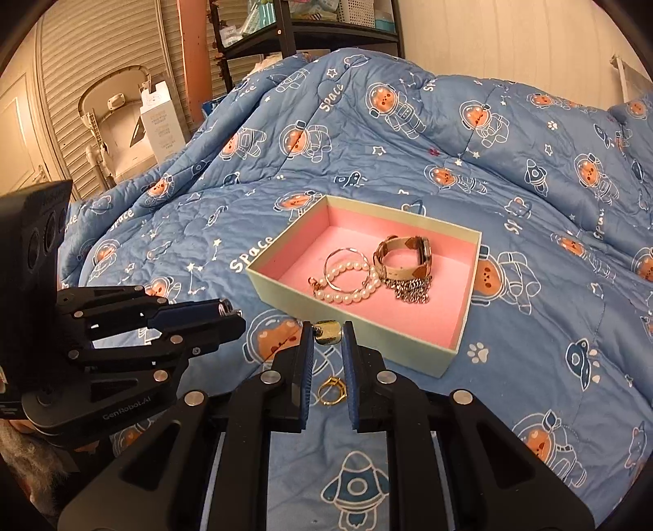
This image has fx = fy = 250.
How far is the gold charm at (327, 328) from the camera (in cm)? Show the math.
Real size ≈ 1.3 cm
Opposite edges: (327, 320), (328, 345)
Size in the image = √((328 - 327)² + (345 - 320)²) = 25 px
Distance = focal length · real size / size in the image = 250 · 1.3 / 25 = 13.0 cm
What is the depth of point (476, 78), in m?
0.378
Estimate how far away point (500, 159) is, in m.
0.344
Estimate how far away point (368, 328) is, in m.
0.181
